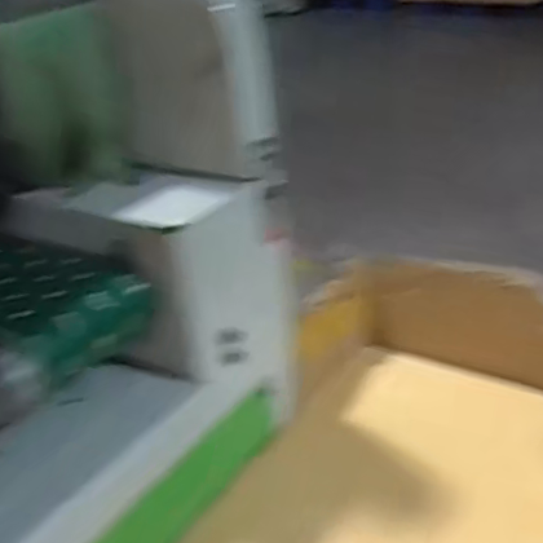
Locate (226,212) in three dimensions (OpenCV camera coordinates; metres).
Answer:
(-0.040, -0.053, 0.675)

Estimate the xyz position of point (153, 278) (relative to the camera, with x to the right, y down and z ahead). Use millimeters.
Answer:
(-106, 7, 671)

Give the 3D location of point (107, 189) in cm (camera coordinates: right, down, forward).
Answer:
(-16.2, -8.1, 74.2)

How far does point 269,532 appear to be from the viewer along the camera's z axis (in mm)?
713

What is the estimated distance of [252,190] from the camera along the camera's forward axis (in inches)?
27.43

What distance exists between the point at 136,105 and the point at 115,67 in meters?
0.040

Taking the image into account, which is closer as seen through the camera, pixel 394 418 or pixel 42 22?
pixel 42 22

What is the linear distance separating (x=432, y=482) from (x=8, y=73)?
0.572 m

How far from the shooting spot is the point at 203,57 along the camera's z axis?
0.664m

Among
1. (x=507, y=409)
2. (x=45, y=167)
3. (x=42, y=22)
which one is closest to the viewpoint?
(x=42, y=22)

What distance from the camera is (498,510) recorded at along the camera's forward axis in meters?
0.743

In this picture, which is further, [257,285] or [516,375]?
[516,375]

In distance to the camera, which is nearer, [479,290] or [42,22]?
[42,22]

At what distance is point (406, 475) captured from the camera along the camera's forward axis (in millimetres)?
783

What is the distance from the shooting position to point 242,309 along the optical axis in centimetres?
71.6

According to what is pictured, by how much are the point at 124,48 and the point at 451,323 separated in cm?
47.6

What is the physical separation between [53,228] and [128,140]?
0.386ft

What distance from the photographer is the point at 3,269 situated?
69.8cm

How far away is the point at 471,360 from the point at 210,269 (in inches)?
14.42

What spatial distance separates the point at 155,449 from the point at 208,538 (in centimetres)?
11.3

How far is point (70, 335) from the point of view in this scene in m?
0.635

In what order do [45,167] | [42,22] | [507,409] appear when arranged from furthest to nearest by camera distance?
[507,409] → [45,167] → [42,22]

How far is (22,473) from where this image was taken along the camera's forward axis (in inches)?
24.09
